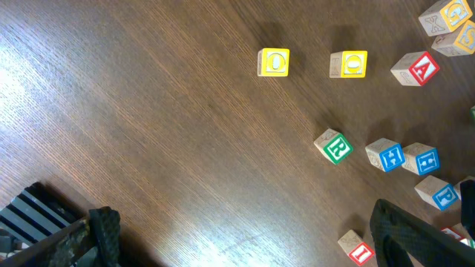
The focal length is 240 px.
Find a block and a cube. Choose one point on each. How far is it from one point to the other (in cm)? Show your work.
Block: at (416, 67), depth ≈ 28.6 cm
Cube: at (346, 60), depth ≈ 27.7 cm
Gap in the image plane ≈ 8.9 cm
Depth gap = 28.6 - 27.7 = 0.9 cm
Straight-line distance = sqrt(gap in the image plane^2 + depth gap^2) = sqrt(8.9^2 + 0.9^2) = 8.9 cm
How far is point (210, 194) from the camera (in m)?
0.33
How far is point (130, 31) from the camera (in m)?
0.28
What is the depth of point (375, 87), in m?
0.32
